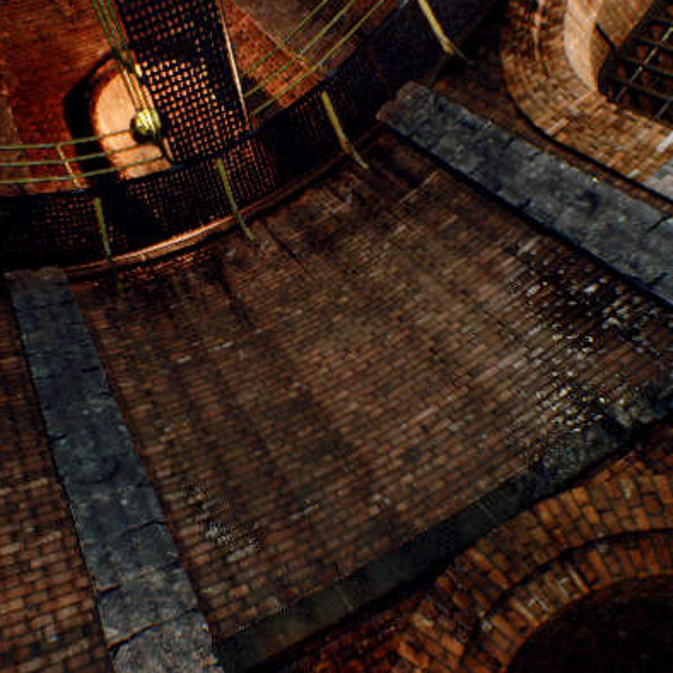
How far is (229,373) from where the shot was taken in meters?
5.83

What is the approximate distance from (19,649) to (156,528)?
1.21m

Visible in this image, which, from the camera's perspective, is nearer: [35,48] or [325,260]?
[325,260]

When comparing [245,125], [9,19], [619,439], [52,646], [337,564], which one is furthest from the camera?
[9,19]

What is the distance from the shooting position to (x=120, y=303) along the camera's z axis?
6.47m

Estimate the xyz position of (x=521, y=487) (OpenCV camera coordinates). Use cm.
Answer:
(150, 127, 478)

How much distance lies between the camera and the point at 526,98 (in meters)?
6.85

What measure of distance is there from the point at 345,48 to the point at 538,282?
498cm

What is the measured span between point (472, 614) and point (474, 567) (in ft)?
1.10

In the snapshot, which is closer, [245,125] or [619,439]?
[619,439]

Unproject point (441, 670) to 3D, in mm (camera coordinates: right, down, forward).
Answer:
(703, 2330, 3895)

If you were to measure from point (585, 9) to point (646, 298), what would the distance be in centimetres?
421

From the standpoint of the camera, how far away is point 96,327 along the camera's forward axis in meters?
6.09

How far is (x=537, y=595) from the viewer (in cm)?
437

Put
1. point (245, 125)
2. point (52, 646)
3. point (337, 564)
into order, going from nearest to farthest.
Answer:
1. point (52, 646)
2. point (337, 564)
3. point (245, 125)

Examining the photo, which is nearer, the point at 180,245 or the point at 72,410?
the point at 72,410

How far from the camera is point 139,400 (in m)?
5.42

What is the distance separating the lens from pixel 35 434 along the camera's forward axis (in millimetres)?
4792

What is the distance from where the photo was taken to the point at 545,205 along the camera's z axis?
20.2 ft

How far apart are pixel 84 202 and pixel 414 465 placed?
4.77 metres

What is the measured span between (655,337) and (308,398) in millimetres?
3198

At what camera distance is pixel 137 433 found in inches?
201

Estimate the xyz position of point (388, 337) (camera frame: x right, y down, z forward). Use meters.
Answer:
(0.52, 0.02, 6.05)
